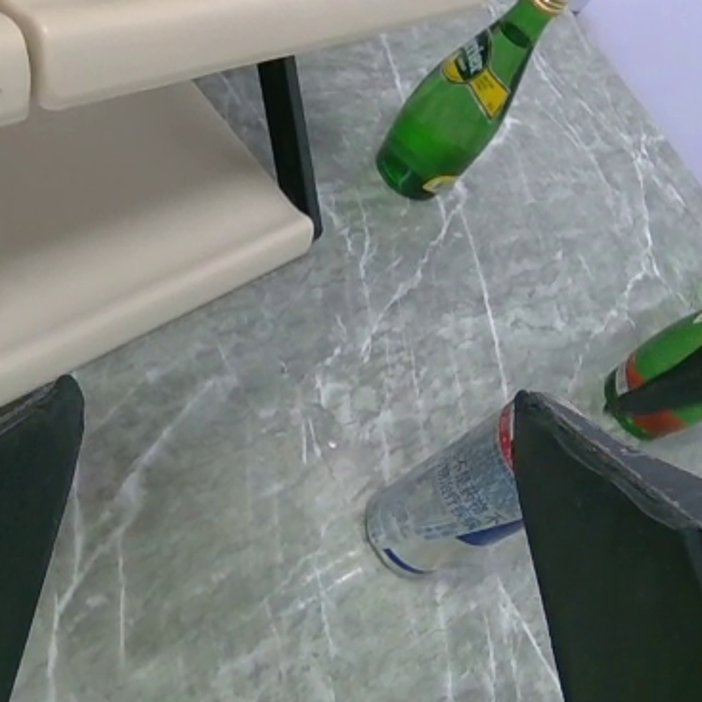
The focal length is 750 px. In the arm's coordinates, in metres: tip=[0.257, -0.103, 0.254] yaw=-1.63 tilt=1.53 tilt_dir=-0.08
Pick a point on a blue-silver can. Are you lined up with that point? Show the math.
Blue-silver can: pixel (452, 505)
Where the gripper would land, going straight down: (80, 655)
Gap right in the picture ≈ 0.147 m
Gap up in the picture ≈ 0.066 m
Picture right, in the arm's axes = (cos(yaw), sin(yaw)) = (cos(-1.63), sin(-1.63)) = (-0.059, -0.998)
Picture up, in the arm's axes = (-sin(yaw), cos(yaw)) = (0.998, -0.059)
Move = gap right × picture right + gap up × picture up = 0.147 × (-0.059, -0.998) + 0.066 × (0.998, -0.059) = (0.057, -0.151) m
New position = tip + move = (0.257, -0.103) + (0.057, -0.151) = (0.314, -0.254) m
Length of the move = √(0.057² + (-0.151)²) = 0.161 m
Lined up (within 0.02 m)? 0.161 ≥ 0.02, so no
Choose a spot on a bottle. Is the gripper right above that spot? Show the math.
Bottle: pixel (452, 113)
Where the gripper would land, going straight down: (80, 655)
Gap right in the picture ≈ 0.170 m
Gap up in the picture ≈ 0.355 m
Picture right, in the arm's axes = (cos(yaw), sin(yaw)) = (cos(-1.63), sin(-1.63)) = (-0.059, -0.998)
Picture up, in the arm's axes = (-sin(yaw), cos(yaw)) = (0.998, -0.059)
Move = gap right × picture right + gap up × picture up = 0.170 × (-0.059, -0.998) + 0.355 × (0.998, -0.059) = (0.344, -0.191) m
New position = tip + move = (0.257, -0.103) + (0.344, -0.191) = (0.601, -0.294) m
Length of the move = √(0.344² + (-0.191)²) = 0.393 m
Lined up (within 0.02 m)? 0.393 ≥ 0.02, so no
